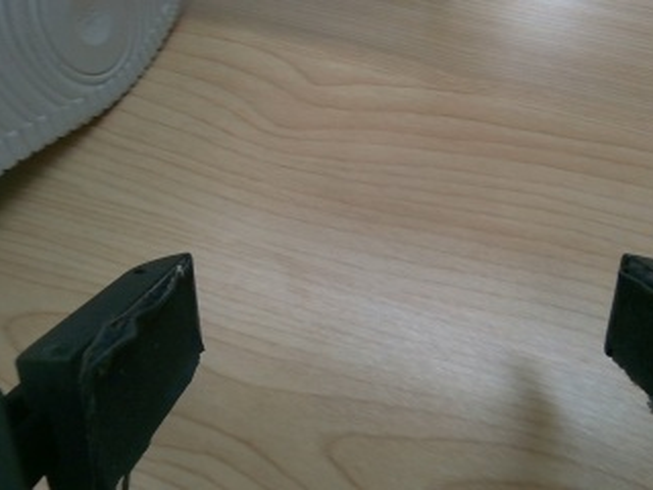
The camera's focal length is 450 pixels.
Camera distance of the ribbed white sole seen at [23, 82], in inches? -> around 5.5 in
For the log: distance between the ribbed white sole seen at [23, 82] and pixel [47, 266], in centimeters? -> around 5.6 cm
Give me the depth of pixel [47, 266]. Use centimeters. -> around 14.4 cm
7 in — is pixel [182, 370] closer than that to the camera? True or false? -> true
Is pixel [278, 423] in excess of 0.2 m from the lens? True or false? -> false
